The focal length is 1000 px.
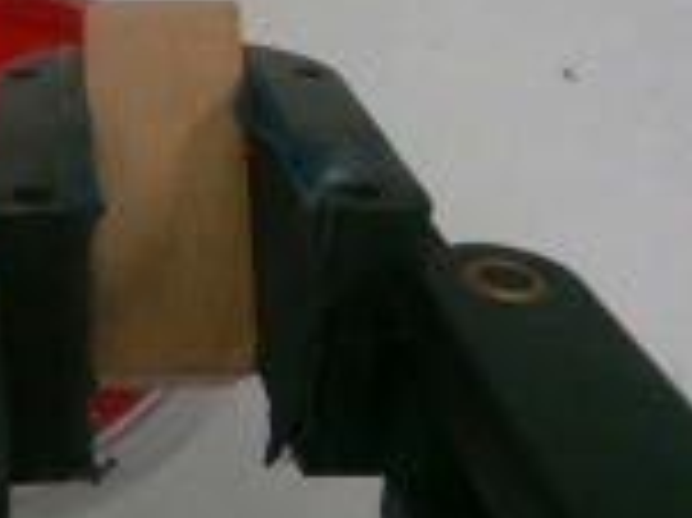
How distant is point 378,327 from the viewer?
0.088 meters

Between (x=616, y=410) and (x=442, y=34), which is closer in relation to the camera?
(x=616, y=410)

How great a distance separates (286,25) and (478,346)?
4.27 inches

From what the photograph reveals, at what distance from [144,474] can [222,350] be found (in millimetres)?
53

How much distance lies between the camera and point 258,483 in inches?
5.83

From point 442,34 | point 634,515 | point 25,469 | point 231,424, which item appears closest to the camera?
point 634,515

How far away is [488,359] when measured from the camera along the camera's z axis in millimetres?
74

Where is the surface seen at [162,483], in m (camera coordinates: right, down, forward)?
(-0.027, 0.033, 0.145)

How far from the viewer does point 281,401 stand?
94mm

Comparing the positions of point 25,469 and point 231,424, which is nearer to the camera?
point 25,469

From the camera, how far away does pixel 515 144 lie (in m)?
0.172

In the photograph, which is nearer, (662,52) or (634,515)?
(634,515)

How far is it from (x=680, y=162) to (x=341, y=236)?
0.108m

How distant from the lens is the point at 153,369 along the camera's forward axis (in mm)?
99

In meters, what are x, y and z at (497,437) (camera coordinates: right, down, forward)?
(0.009, 0.012, 0.070)

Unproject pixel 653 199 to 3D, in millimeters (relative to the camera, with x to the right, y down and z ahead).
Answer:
(47, -10, 174)

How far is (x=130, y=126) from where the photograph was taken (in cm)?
10.1

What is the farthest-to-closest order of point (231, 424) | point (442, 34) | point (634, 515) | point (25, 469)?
point (442, 34)
point (231, 424)
point (25, 469)
point (634, 515)

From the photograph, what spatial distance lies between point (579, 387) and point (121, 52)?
2.27 inches

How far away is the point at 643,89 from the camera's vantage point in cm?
18.0

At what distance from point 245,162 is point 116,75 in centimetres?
1.6

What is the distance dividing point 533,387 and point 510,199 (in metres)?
0.100

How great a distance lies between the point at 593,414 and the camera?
0.070m
